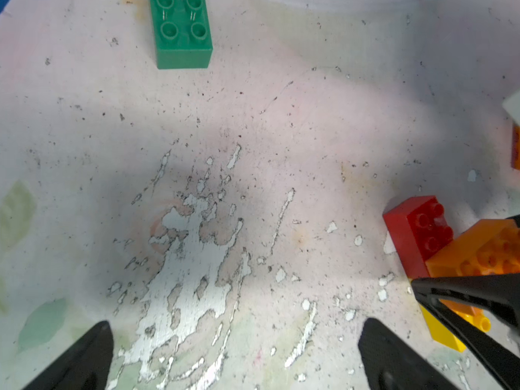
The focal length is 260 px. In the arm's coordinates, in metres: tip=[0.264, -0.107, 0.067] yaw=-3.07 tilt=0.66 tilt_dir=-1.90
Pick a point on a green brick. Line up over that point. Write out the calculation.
Green brick: at (182, 39)
Spot straight below the gripper: (207, 282)
Offset right in the image ≈ -0.019 m
Offset up in the image ≈ 0.128 m
Image right, in the arm's axes = (cos(yaw), sin(yaw)) = (cos(-3.07), sin(-3.07)) = (-0.997, -0.072)
Image up, in the arm's axes = (-sin(yaw), cos(yaw)) = (0.072, -0.997)
Move = offset right × image right + offset up × image up = -0.019 × (-0.997, -0.072) + 0.128 × (0.072, -0.997) = (0.028, -0.126) m
New position = tip + move = (0.264, -0.107) + (0.028, -0.126) = (0.292, -0.233) m
Distance to move = √(0.028² + (-0.126)²) = 0.129 m
Already lined up (within 0.02 m)? 0.129 ≥ 0.02, so no
